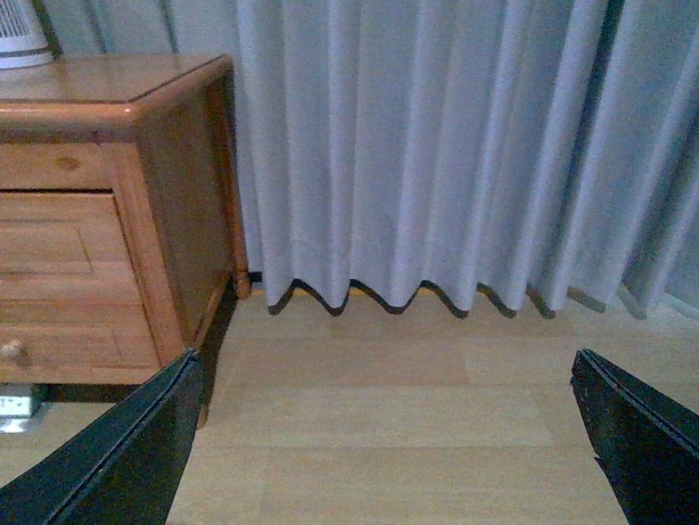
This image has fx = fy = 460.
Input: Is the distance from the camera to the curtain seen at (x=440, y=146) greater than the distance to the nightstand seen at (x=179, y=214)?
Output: Yes
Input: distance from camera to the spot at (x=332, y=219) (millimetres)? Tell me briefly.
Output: Along the camera's viewing axis, the spot at (x=332, y=219) is 871 mm out.
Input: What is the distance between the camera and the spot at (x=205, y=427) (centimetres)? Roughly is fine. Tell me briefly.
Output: From where the picture was taken, the spot at (x=205, y=427) is about 72 cm away.
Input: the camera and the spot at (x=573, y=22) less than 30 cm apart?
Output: No
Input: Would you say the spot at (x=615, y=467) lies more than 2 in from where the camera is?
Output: Yes
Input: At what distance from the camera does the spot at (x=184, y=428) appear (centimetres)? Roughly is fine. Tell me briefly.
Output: The depth of the spot at (x=184, y=428) is 9 cm.
